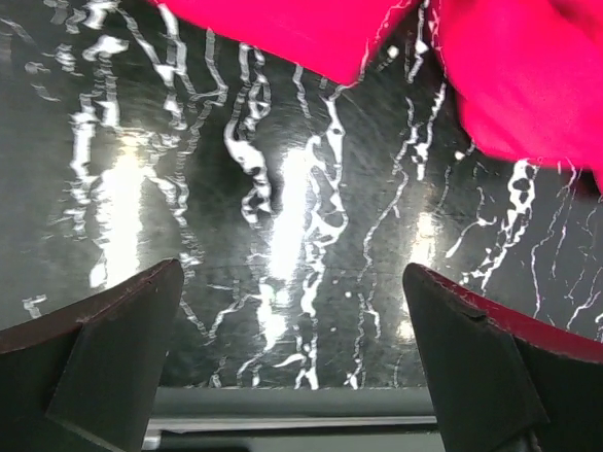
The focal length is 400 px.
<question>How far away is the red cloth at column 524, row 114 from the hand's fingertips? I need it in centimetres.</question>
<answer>about 23.7cm</answer>
